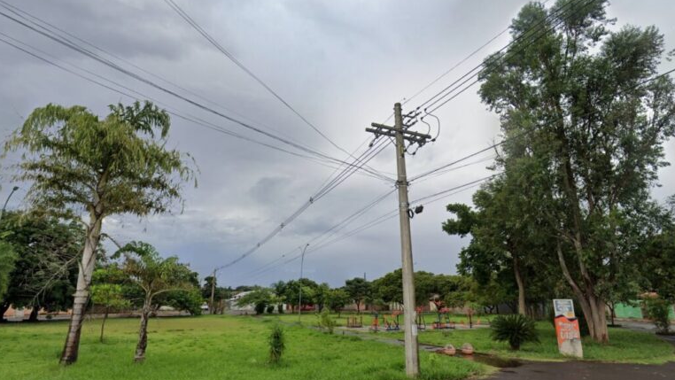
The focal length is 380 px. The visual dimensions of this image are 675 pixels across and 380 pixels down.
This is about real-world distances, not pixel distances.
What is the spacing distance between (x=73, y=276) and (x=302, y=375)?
149 ft

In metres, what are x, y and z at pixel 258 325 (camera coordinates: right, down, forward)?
(-8.45, 14.46, 40.42)

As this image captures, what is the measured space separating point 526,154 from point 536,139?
39.9 inches

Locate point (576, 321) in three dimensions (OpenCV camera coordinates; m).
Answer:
(10.09, 5.54, 16.08)

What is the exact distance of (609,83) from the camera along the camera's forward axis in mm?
19878

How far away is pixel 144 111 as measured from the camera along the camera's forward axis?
1564cm

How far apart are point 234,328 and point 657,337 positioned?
108 feet

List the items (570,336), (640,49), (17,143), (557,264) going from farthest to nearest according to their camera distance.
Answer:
(557,264)
(640,49)
(570,336)
(17,143)

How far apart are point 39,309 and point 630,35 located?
2484 inches

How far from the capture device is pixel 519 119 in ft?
64.6

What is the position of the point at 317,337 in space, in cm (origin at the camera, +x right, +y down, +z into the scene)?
(-137, 1014, 2616)

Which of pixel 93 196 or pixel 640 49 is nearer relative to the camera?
pixel 93 196

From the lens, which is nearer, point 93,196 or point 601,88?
point 93,196

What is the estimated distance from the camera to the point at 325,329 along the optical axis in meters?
33.6

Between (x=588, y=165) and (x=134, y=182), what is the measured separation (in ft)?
74.1

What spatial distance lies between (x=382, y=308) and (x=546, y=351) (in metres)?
64.5

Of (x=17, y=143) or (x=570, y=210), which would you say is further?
(x=570, y=210)

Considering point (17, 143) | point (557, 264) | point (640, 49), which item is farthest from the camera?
point (557, 264)

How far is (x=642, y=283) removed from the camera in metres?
20.9

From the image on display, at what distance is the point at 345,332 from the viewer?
101 ft

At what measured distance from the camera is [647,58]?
64.6 ft

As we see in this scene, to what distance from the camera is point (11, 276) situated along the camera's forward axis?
39.2 meters

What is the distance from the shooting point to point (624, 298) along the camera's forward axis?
19004 millimetres
